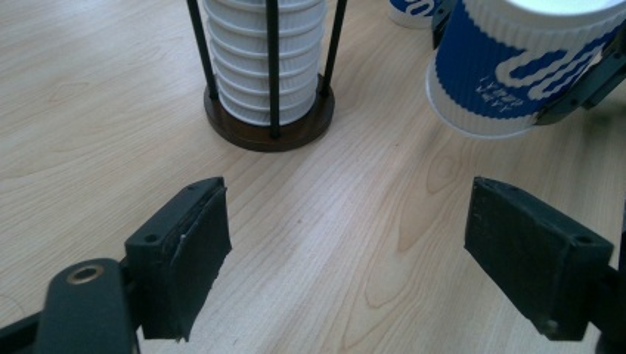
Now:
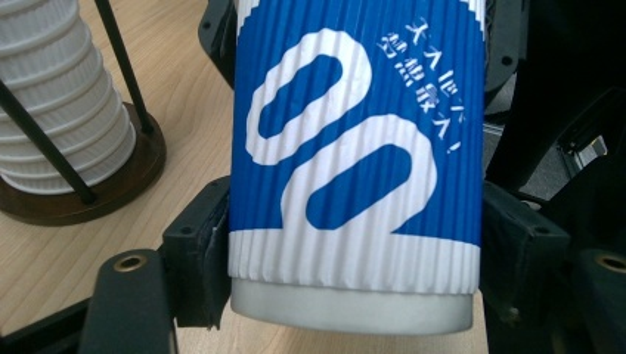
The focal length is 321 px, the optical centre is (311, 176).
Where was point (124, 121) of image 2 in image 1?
[315, 83]
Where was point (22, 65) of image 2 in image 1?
[288, 21]
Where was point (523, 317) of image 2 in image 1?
on the gripper
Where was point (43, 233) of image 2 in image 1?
[236, 151]
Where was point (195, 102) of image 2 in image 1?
[361, 81]
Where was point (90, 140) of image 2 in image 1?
[295, 89]
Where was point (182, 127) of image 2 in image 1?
[347, 99]
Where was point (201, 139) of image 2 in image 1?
[362, 113]
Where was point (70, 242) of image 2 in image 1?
[252, 164]
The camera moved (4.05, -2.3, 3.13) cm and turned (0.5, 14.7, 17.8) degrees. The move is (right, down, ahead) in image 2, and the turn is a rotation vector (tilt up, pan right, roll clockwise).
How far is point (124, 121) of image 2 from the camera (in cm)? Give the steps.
Same point in image 1: (315, 83)
Lens distortion: small
Without the rotation = (315, 83) rotated by (-0.5, -14.7, -17.8) degrees = (203, 99)
Shift in x = 203 − 124 = 79 px
Pixels from centre = 203 − 311 = -108 px
Depth = (focal length × move right − pixels from centre × move ahead) / shift = (321 × 4.05 − (-108) × 3.13) / 79 = (1300.05 − (-338.04)) / 79 = 1638.09 / 79 = 20.7 cm
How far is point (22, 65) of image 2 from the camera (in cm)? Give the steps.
Same point in image 1: (288, 21)
Lens distortion: small
Without the rotation = (288, 21) rotated by (-0.5, -14.7, -17.8) degrees = (153, 42)
Shift in x = 153 − 22 = 131 px
Pixels from centre = 153 − 311 = -158 px
Depth = (focal length × move right − pixels from centre × move ahead) / shift = (321 × 4.05 − (-158) × 3.13) / 131 = (1300.05 − (-494.54)) / 131 = 1794.59 / 131 = 13.7 cm
